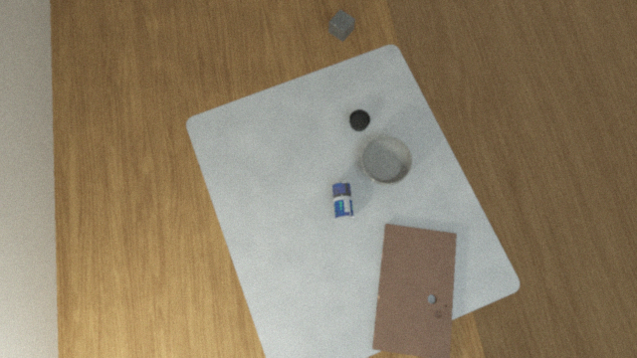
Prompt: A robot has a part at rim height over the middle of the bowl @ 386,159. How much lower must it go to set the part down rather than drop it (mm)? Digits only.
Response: 28

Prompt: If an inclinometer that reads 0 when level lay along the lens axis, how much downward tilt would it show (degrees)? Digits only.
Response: 74

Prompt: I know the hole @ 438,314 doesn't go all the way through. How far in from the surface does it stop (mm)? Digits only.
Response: 4

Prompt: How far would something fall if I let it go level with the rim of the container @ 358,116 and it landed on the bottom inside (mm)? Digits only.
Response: 14

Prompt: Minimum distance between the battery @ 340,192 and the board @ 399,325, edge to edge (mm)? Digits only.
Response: 58

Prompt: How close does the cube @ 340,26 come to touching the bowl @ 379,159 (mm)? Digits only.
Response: 227

